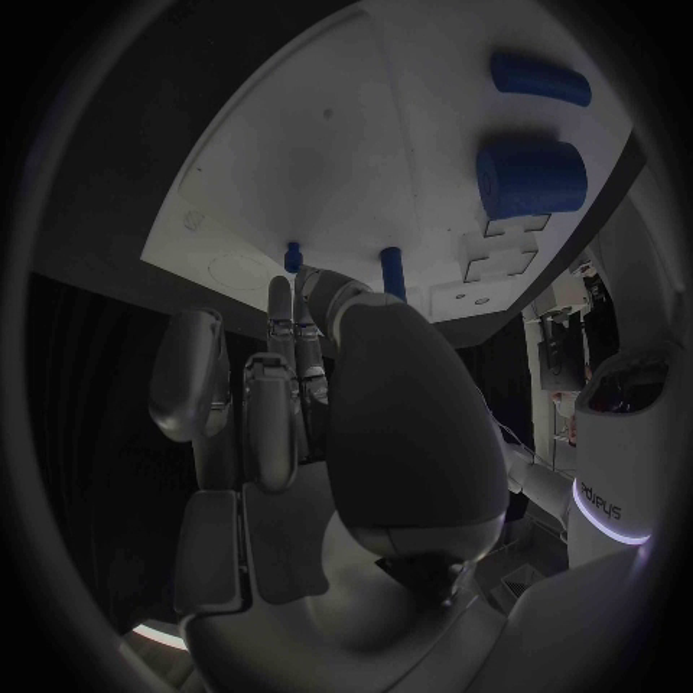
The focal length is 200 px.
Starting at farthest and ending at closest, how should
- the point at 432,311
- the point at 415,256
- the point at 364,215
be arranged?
the point at 432,311 > the point at 415,256 > the point at 364,215

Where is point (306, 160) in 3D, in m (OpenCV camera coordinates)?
(-0.016, -0.069, 0.074)

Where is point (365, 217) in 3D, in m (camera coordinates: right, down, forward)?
(0.015, -0.063, 0.109)

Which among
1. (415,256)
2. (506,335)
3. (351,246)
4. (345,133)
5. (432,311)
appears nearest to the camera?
(345,133)

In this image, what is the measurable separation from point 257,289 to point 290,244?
103 mm

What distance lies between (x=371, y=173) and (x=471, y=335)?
573 millimetres

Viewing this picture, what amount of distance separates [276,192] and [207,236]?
0.078 meters

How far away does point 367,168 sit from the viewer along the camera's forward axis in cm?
7.9

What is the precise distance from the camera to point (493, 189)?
6.8cm

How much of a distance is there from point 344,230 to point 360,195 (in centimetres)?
2.6

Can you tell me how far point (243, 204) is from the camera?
0.292ft

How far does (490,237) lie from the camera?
0.117 metres

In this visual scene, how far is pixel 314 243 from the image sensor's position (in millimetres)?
128

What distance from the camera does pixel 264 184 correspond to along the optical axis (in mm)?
81

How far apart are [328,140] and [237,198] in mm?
54

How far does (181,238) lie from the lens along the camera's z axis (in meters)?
0.114

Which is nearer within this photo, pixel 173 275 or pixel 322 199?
pixel 322 199

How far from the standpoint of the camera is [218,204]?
8.4 centimetres

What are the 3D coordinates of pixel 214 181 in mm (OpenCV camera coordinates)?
(-64, -66, 71)

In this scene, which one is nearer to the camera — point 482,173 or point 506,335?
point 482,173

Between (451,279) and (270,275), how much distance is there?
0.203 m

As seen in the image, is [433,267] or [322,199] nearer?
[322,199]

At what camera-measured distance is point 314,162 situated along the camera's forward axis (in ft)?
0.246
